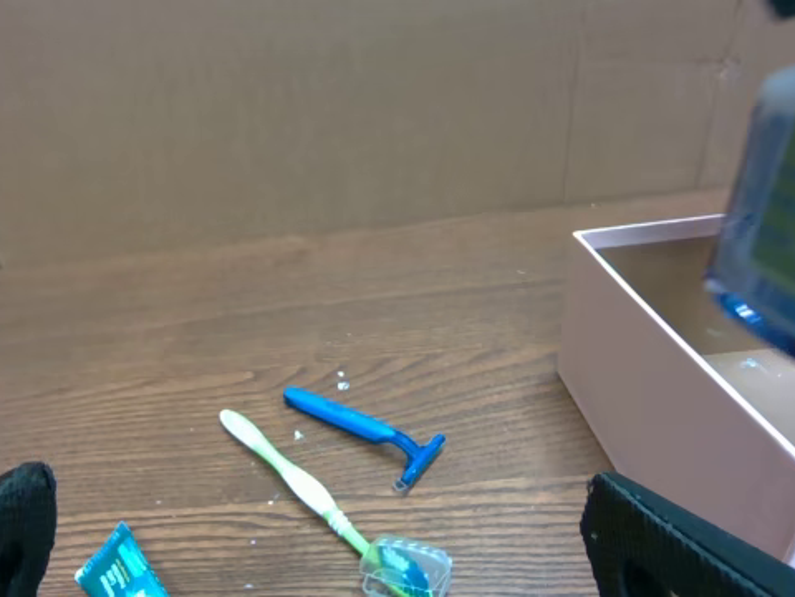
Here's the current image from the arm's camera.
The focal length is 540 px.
> If the gripper were to line up with the bottle at column 780, row 266, would it shift left or right?
Right
> Going 2.9 in along the direction the fingers point: short of the green toothbrush at column 310, row 490 still? Write 1 for yes and 0 for no.
1
> gap between jaw tips and the blue razor at column 313, row 405, in inches? Round it.
Approximately 10 in
> find the forward offset of the bottle at column 780, row 266 from the fingertips along the gripper's pointing direction
Use inches. Round it.
Approximately 4 in
